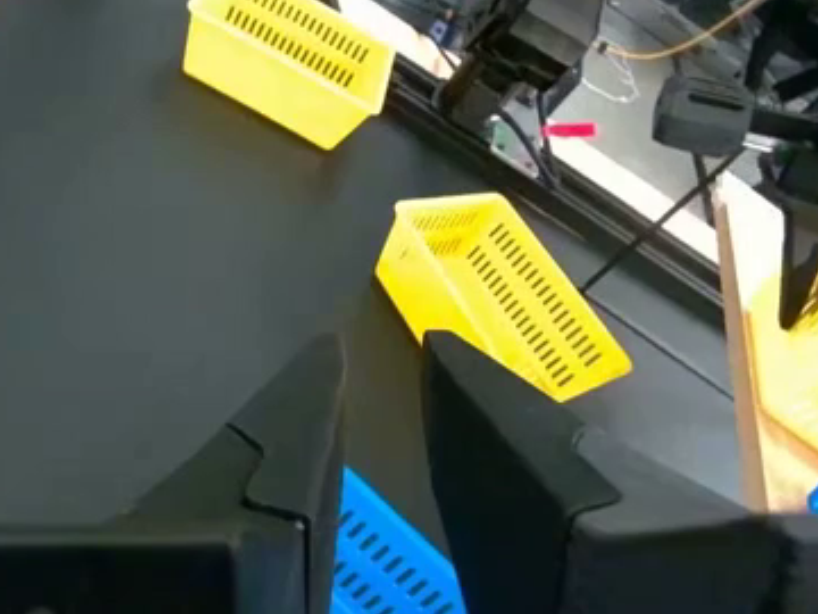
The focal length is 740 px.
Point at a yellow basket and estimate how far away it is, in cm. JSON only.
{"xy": [239, 60], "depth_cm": 53.6}
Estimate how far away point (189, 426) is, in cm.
36.0
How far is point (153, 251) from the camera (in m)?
0.423
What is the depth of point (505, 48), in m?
0.613
